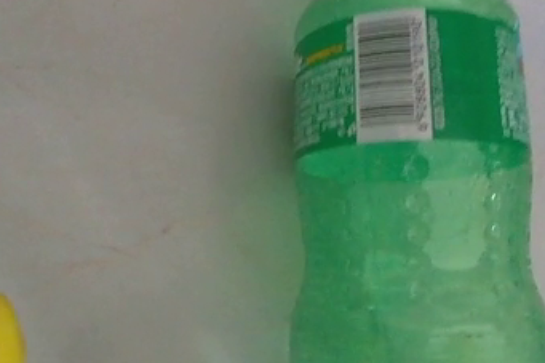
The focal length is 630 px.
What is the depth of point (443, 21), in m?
0.143
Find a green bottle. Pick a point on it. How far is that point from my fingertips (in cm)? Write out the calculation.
Where the fingertips would meet: at (332, 324), depth ≈ 9.4 cm
Green bottle: at (417, 237), depth ≈ 13.0 cm
Forward = object depth - fingertip depth = 13.0 - 9.4 = 3.6 cm
Right of the fingertips ≈ 1.8 cm
Down from the fingertips ≈ -0.4 cm
Total distance = √(forward² + right² + down²) = √(3.6² + 1.8² + (-0.4)²) = 4.0 cm
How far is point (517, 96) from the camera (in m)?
0.151
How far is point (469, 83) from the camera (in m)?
0.141
